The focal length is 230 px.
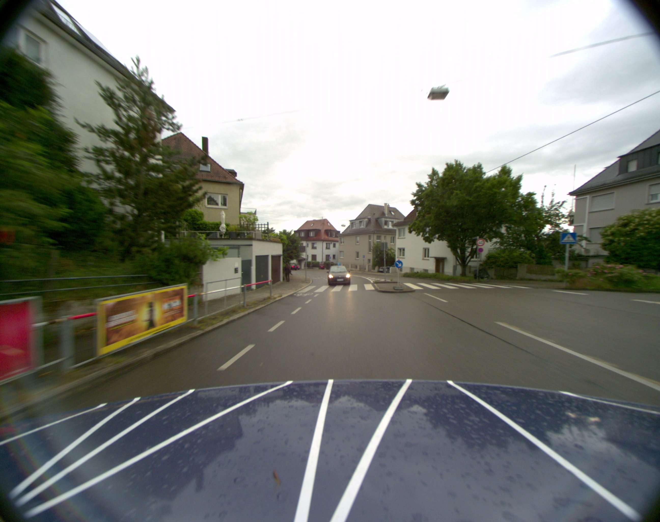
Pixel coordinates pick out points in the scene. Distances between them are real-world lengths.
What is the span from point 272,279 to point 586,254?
97.6ft

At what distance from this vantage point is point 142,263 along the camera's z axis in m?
6.75

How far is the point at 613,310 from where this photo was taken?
6.85m

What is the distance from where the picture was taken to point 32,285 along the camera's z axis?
4885 mm

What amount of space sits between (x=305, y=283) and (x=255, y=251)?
22.1 ft

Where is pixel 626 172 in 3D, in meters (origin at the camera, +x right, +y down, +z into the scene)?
(26.06, -7.99, 20.48)

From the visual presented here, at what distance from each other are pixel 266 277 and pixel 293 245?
812 cm

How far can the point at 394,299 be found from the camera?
1004 centimetres

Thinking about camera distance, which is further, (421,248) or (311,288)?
(421,248)

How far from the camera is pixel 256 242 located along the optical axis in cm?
1385

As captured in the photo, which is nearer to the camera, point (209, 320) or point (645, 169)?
point (209, 320)

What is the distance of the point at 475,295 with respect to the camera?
10671 mm

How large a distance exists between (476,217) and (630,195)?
13.5 metres

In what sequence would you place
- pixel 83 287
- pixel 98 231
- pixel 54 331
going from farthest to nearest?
1. pixel 98 231
2. pixel 83 287
3. pixel 54 331

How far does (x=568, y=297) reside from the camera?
9539 mm

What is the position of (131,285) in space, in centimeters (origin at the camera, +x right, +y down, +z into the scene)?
(-546, 60, 635)

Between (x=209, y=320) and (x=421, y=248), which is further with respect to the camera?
(x=421, y=248)

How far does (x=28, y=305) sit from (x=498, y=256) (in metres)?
32.4

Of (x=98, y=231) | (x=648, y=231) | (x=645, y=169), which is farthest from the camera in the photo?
(x=645, y=169)

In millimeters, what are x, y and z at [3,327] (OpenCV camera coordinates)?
(-3691, 719, 2614)

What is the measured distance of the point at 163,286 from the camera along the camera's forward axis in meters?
6.93

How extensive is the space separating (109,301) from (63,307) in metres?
0.84

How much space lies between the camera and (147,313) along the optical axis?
4.39 m
